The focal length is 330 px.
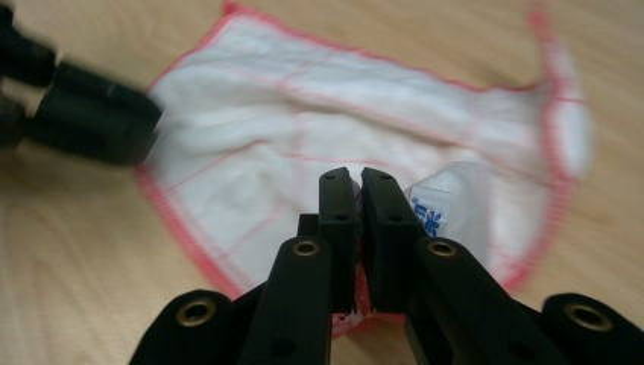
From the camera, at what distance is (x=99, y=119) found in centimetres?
12.9

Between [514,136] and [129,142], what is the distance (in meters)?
0.206

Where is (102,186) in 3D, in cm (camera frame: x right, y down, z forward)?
(-11.5, 0.2, 17.2)

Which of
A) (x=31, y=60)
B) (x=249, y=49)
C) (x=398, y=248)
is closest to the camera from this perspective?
(x=398, y=248)

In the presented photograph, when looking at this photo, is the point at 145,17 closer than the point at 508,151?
No

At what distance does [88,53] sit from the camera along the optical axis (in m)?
0.228

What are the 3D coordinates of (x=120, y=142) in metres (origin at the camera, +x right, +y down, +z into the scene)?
(-0.083, -0.017, 0.136)

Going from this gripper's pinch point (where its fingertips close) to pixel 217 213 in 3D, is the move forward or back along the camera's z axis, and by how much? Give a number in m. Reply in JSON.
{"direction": "forward", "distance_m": 0.053}

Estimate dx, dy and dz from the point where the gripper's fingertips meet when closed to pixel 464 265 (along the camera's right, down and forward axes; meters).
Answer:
(0.020, 0.010, -0.045)

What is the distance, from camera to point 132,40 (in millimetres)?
237

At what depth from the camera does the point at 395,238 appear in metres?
0.077

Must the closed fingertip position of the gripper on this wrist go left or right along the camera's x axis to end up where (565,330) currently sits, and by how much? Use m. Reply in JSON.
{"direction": "right", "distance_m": 0.031}

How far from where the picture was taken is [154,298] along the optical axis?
142 mm

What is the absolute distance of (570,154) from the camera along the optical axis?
0.194 metres

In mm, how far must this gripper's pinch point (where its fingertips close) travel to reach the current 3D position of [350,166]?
73

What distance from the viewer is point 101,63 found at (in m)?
0.223

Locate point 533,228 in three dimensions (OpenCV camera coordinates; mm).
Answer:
(108, 24, 167)

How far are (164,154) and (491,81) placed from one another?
0.216 metres

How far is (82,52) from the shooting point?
0.229 meters

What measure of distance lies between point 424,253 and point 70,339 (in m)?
0.147

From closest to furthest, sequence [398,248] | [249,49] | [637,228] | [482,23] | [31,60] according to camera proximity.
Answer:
1. [398,248]
2. [31,60]
3. [637,228]
4. [249,49]
5. [482,23]

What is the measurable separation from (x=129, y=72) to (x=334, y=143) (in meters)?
0.148

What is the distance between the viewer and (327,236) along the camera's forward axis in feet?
0.253

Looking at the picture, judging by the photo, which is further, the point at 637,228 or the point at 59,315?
the point at 637,228

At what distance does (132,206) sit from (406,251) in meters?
0.146

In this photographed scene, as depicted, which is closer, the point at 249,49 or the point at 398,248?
the point at 398,248

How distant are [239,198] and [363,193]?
0.089 meters
